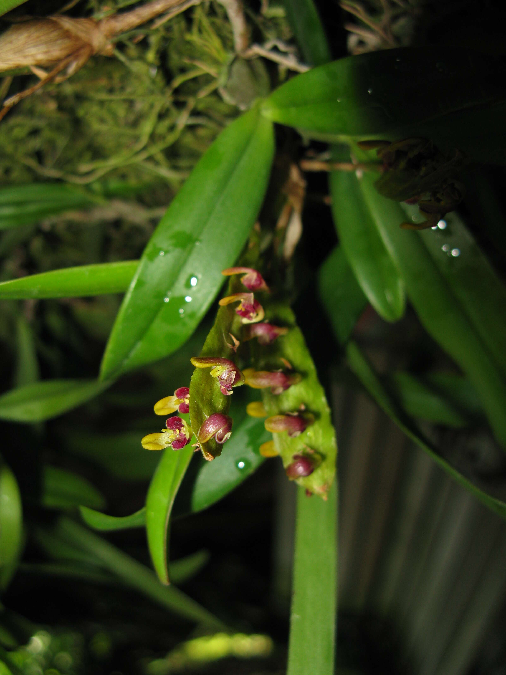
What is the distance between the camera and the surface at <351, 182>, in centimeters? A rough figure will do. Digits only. 10
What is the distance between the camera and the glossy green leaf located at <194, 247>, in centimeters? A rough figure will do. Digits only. 8
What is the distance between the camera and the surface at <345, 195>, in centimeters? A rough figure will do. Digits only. 10
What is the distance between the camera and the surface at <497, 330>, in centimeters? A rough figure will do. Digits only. 10
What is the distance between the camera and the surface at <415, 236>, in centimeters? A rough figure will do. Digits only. 9
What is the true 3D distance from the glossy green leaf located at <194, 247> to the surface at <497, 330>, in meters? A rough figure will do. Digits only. 0.06
